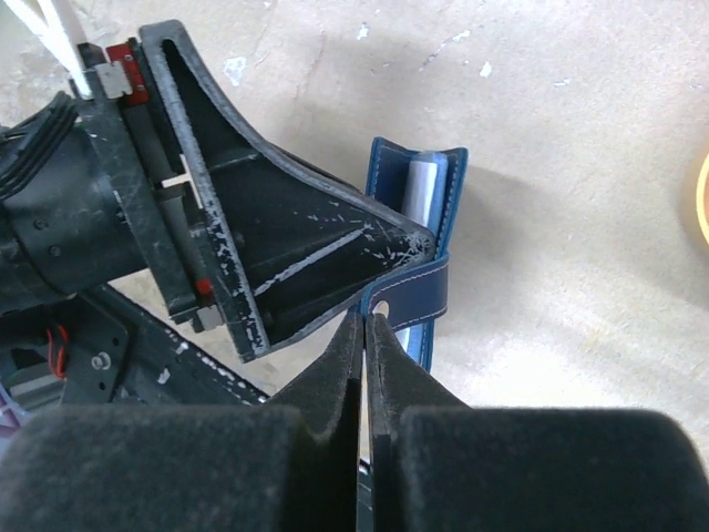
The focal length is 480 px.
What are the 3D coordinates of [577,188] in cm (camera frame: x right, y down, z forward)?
(10.7, -3.7, 22.8)

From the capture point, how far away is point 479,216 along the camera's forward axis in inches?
9.79

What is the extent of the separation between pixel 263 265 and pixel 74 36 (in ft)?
0.28

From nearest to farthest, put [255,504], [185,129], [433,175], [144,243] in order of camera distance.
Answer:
[255,504] < [185,129] < [144,243] < [433,175]

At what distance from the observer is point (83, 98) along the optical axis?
136 millimetres

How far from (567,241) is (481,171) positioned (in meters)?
0.06

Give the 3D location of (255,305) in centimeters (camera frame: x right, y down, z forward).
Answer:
(-3.2, 1.3, 15.5)

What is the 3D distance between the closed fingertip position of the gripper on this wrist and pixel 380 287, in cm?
1.4

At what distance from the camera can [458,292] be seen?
0.26 m

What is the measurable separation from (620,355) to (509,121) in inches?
5.02

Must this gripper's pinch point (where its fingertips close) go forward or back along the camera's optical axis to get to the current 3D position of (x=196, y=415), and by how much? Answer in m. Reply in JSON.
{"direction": "back", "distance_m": 0.115}

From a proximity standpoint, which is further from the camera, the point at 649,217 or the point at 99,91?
the point at 649,217

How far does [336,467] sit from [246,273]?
11.4 cm

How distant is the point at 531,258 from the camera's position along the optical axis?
0.24 metres

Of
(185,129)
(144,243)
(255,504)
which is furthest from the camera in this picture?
(144,243)

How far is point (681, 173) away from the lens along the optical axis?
21.0cm

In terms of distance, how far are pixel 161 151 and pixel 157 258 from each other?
3.4 cm

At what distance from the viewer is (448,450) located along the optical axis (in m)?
0.03

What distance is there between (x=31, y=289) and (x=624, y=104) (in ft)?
0.82

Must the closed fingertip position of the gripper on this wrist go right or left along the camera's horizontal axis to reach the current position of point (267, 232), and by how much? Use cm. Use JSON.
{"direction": "left", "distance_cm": 3.1}

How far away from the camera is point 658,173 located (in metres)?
0.21

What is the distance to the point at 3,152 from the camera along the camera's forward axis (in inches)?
6.16

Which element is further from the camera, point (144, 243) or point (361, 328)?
point (144, 243)

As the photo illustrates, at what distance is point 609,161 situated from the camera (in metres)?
0.22

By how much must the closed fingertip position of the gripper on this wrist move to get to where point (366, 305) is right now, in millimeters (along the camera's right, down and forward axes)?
(0, -5, 4)

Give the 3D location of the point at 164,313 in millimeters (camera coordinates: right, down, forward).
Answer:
(-135, 34, 347)

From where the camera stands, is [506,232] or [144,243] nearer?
[144,243]
